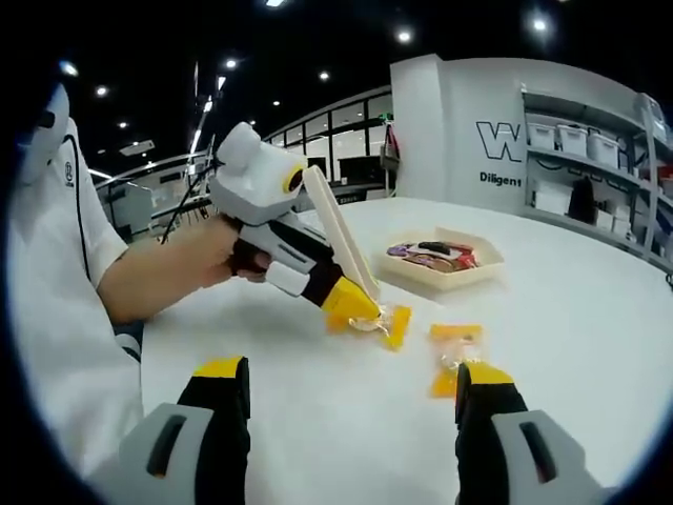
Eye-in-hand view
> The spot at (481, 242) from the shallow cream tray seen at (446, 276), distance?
Roughly 16.9 cm.
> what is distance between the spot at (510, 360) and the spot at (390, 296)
Roughly 15.7 cm.
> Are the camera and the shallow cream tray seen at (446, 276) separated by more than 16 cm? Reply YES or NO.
YES.
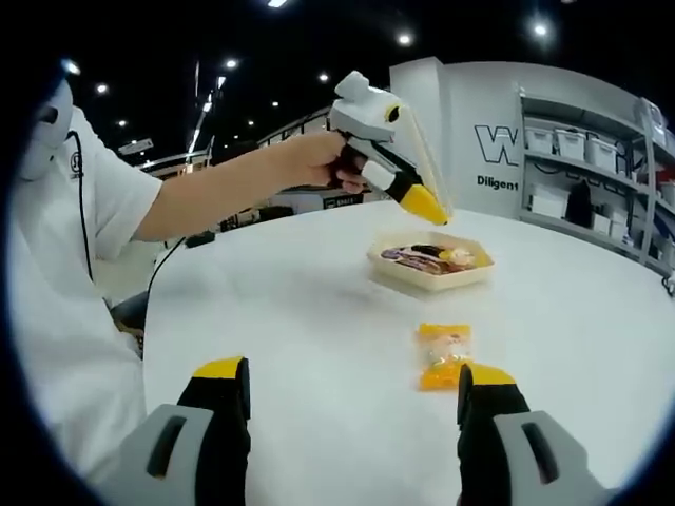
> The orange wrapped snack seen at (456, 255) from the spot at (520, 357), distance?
Roughly 18.0 cm.
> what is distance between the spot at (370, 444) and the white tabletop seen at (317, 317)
Roughly 15.1 cm.
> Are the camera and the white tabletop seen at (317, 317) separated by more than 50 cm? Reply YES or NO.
NO.
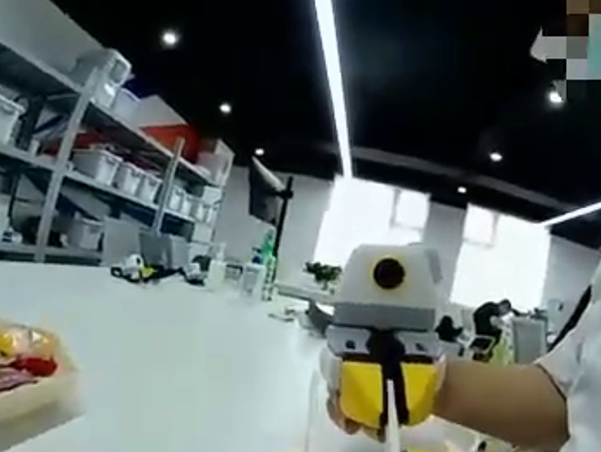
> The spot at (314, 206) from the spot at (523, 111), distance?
Roughly 341.0 cm.
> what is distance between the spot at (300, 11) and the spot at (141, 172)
Roughly 194.7 cm.
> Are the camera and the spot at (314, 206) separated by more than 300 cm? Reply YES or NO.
YES.
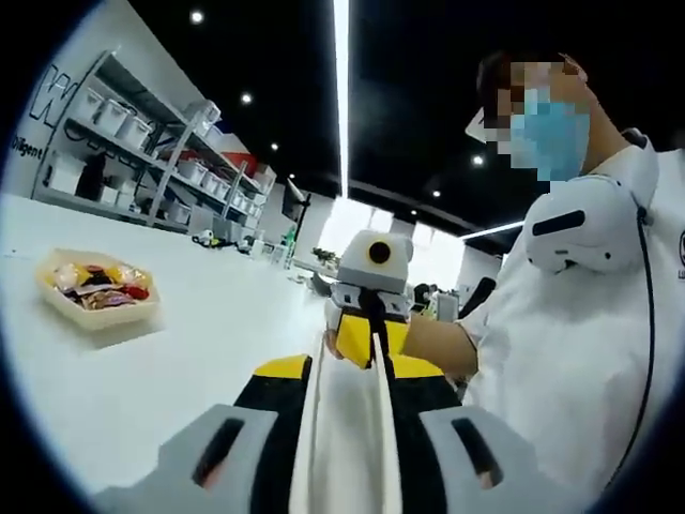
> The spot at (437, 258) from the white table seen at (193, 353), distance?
Roughly 586.2 cm.
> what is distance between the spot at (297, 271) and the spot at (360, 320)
Roughly 134.4 cm.
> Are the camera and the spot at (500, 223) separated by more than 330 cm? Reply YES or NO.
YES.
